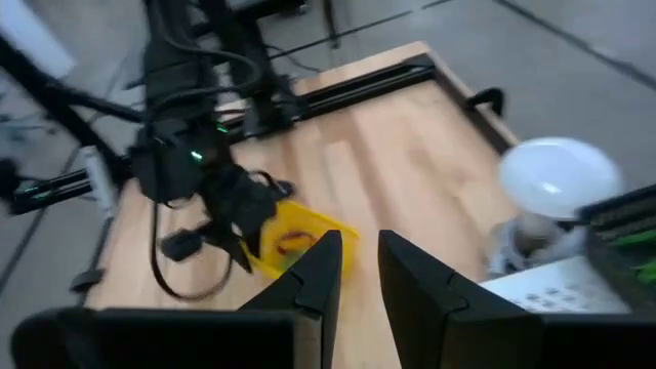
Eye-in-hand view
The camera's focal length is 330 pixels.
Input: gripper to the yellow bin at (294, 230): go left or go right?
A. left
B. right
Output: A.
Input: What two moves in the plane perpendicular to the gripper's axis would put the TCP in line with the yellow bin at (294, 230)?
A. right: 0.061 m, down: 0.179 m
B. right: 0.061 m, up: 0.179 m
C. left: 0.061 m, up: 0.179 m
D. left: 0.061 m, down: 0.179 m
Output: D.
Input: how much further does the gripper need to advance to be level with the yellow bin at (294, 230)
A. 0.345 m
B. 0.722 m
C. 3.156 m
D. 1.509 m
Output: A.
